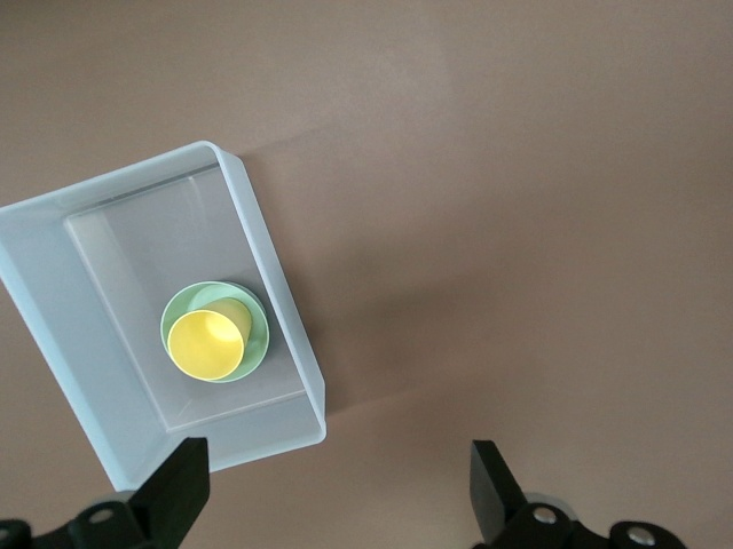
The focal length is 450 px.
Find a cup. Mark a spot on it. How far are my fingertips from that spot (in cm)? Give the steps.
Where the fingertips would meet: at (342, 447), depth ≈ 16.4 cm
Cup: at (207, 344), depth ≈ 47.3 cm
Forward = object depth − fingertip depth = 47.3 − 16.4 = 30.9 cm
Right of the fingertips ≈ -16.3 cm
Down from the fingertips ≈ 0.8 cm
Total distance = √(forward² + right² + down²) = √(30.9² + (-16.3)² + 0.8²) = 34.9 cm
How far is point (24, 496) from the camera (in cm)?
61.4
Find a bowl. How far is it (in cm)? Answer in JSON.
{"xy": [260, 332], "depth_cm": 52.9}
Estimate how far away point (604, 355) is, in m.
0.560
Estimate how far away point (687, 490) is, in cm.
61.7
